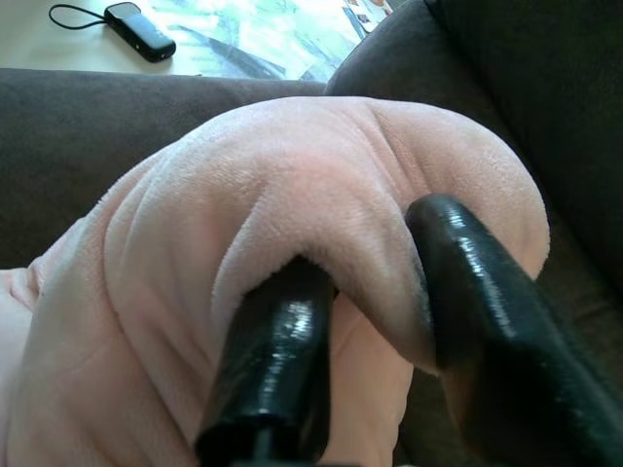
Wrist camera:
How far into the scene is point column 459, row 175, counting from the camera? In millimeters, please. Digits only. Answer: 104
Is point column 157, row 425 less than 50 millimetres out from the lens? Yes or no? Answer: No
Work out how far point column 255, row 156 is from the camera's viewpoint. In millimeters, please. Digits only. Answer: 77
